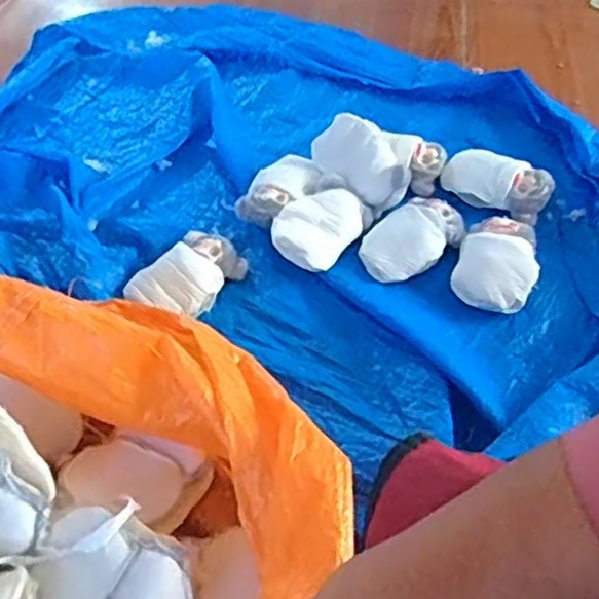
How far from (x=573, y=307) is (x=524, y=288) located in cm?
8.4

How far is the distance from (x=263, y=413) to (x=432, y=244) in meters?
0.44

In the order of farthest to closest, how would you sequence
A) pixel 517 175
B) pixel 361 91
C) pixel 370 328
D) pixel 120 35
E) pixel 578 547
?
pixel 120 35 → pixel 361 91 → pixel 517 175 → pixel 370 328 → pixel 578 547

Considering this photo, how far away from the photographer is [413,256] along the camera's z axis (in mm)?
1070

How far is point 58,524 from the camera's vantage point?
74.7 centimetres

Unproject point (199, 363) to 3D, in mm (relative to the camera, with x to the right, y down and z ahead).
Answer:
(-111, 70, 801)

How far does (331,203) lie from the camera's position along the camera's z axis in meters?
1.11

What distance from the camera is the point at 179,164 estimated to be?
4.162 feet

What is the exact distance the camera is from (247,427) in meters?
0.76

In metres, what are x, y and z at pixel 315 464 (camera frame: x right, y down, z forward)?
(0.017, 0.164, 0.722)

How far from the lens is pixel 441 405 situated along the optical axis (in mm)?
906

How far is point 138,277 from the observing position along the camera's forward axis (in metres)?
1.05

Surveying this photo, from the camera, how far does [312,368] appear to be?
0.99 m

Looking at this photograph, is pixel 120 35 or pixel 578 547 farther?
pixel 120 35

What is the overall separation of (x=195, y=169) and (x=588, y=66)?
0.92 meters

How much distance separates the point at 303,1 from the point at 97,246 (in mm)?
1207

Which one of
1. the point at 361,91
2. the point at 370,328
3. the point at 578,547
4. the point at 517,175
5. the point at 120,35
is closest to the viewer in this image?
the point at 578,547

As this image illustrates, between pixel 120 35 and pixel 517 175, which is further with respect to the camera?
pixel 120 35

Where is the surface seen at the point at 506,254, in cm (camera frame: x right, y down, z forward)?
(30.6, -6.8, 102.5)

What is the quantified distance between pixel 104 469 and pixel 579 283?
0.72 m

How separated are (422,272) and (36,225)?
2.151 feet

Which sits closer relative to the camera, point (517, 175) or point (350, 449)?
point (350, 449)

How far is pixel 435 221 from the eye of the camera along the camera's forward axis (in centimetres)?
109.1
